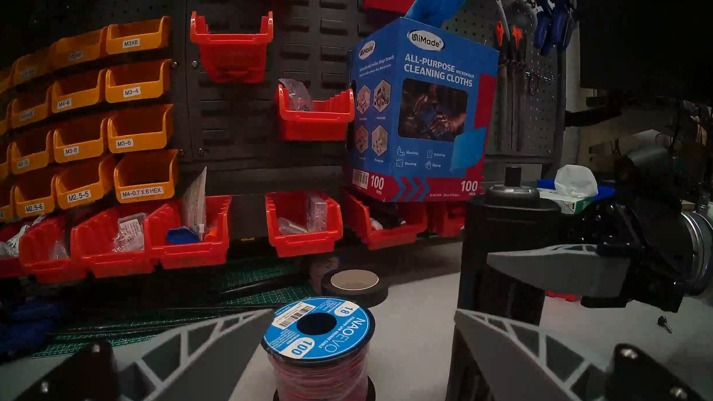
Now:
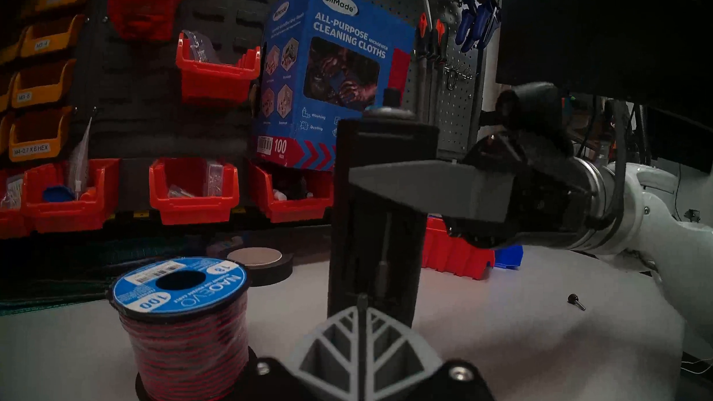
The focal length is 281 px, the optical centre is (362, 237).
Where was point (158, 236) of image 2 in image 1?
[262, 257]
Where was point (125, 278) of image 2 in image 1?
[272, 323]
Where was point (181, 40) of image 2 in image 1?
[281, 90]
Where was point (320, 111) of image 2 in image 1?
[413, 148]
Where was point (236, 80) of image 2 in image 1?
[334, 124]
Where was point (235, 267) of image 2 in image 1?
[356, 308]
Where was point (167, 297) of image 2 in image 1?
[312, 342]
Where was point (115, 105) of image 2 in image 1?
[220, 147]
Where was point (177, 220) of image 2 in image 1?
[290, 253]
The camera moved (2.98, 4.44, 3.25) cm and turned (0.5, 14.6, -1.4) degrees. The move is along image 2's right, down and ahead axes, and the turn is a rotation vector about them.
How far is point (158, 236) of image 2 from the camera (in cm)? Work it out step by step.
Match in image 1: (262, 257)
Lens distortion: too large to triangulate
Estimated depth ~ 50.1 cm
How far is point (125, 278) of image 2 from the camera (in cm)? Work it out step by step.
Match in image 1: (272, 323)
Lens distortion: too large to triangulate
Estimated depth ~ 18.0 cm
